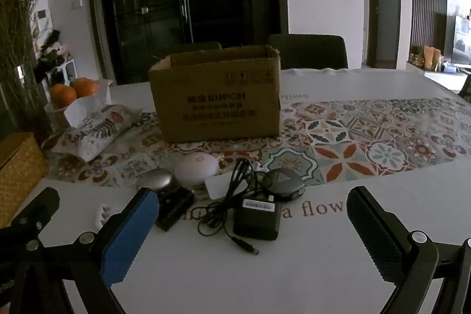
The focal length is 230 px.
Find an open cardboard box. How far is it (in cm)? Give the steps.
Location: (217, 99)
Opposite edges: (153, 99), (280, 89)
Apparent span = sqrt((280 - 153)**2 + (99 - 89)**2) = 127 px
True span ~ 22.5 cm
Depth = focal length * true span / apparent span = 230 * 22.5 / 127 = 40.7 cm
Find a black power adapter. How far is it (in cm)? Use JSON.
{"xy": [257, 218], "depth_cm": 24.0}
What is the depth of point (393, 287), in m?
0.159
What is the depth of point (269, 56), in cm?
47.4
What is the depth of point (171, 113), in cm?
39.6
